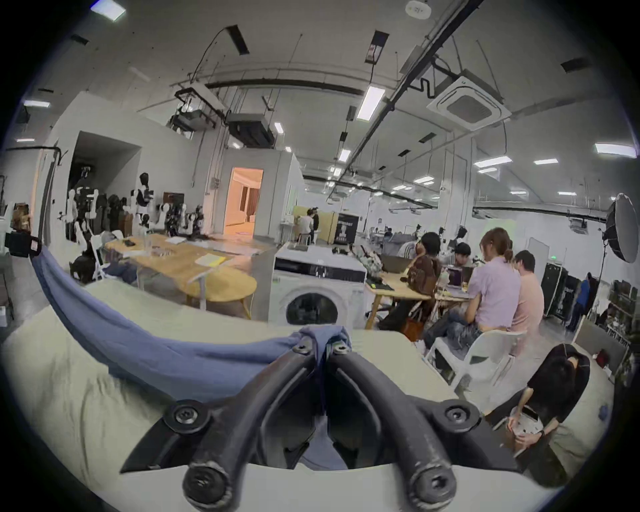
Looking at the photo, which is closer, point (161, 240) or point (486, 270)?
point (486, 270)

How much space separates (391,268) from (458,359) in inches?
34.79

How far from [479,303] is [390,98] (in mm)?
3859

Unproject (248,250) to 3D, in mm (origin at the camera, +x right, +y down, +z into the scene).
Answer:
(-1729, -130, 4372)

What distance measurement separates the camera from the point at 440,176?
574.3 cm

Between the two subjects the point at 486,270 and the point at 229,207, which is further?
the point at 229,207

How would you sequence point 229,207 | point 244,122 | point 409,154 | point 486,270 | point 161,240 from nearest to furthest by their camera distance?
point 486,270
point 161,240
point 244,122
point 229,207
point 409,154

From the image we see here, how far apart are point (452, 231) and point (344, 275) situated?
5.83 meters

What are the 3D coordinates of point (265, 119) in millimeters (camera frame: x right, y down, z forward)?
(-1434, -3580, 4016)

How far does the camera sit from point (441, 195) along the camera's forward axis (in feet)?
18.01

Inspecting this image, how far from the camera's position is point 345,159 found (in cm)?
632.9

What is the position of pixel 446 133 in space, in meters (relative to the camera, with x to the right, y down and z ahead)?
(4.579, -4.412, 4.883)

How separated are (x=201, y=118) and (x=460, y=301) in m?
6.26

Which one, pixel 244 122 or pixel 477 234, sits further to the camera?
pixel 477 234

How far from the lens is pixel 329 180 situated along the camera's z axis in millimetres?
7432

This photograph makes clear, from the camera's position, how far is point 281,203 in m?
5.73

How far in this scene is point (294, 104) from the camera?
17.235 feet

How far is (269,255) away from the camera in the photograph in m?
4.42

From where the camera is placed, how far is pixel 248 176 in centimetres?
580.3

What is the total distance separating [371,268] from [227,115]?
551.5 cm

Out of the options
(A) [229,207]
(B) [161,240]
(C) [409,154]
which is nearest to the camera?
(B) [161,240]

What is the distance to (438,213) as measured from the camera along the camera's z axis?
18.498 ft

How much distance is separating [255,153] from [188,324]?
6.08 m
